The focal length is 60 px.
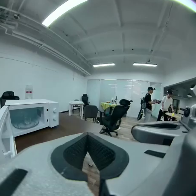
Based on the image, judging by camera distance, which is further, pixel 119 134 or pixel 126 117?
pixel 126 117

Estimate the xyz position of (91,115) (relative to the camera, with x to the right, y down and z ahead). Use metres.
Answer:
(-0.202, 0.525, 1.924)

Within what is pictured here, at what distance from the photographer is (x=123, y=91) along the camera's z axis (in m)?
4.195

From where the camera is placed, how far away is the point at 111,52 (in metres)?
3.287

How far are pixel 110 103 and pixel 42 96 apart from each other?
3.449 m

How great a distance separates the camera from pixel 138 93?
3.893m

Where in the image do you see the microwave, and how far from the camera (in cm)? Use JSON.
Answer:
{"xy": [33, 115], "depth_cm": 47.0}

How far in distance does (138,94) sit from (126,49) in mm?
2662

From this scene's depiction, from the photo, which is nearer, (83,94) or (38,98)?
(38,98)

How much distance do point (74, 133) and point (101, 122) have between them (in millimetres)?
1184

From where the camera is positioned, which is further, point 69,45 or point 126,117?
point 126,117

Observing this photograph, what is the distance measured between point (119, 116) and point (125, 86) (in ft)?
10.556

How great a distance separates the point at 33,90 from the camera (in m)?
1.663

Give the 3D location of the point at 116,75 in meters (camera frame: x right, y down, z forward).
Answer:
(1.313, -1.552, 4.352)

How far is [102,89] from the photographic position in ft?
15.207

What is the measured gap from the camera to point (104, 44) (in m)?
2.853

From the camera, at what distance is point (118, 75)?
14.156 feet

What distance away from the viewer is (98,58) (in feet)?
13.128
